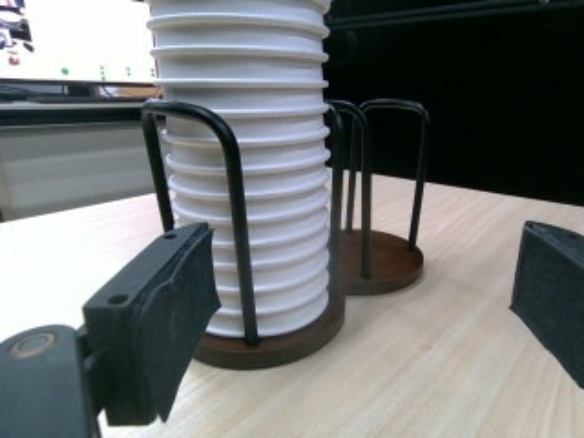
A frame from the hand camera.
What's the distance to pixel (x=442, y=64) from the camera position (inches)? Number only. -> 36.3
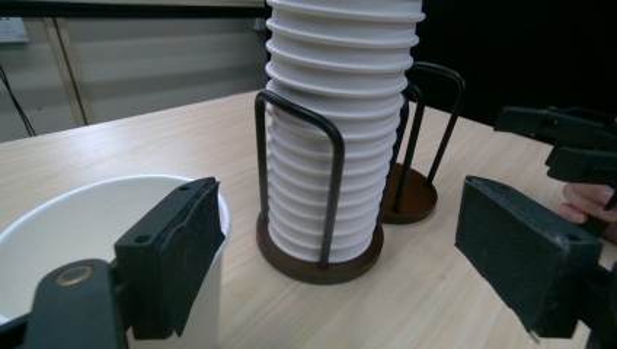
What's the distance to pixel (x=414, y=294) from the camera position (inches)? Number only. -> 9.0
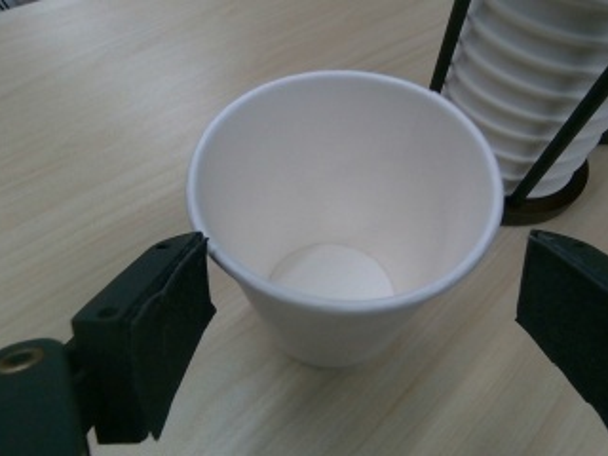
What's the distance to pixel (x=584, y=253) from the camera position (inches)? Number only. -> 3.0
